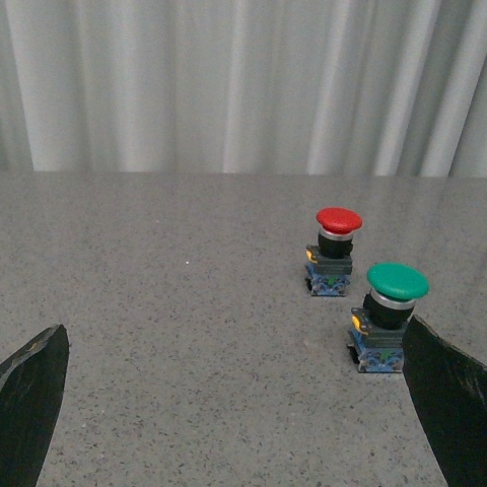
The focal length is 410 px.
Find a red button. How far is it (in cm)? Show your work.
Position in the image: (337, 220)
Opposite edges: (318, 220), (361, 220)
Size in pixels = 361 − 318 = 43 px
Physical size ≈ 3.6 cm
Depth = focal length × physical size ÷ size in pixels = 410 × 3.6 ÷ 43 = 34.3 cm
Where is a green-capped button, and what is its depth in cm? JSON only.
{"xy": [398, 281], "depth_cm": 26.6}
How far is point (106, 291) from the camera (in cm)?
38.0
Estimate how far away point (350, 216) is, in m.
0.35
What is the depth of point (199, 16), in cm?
59.0
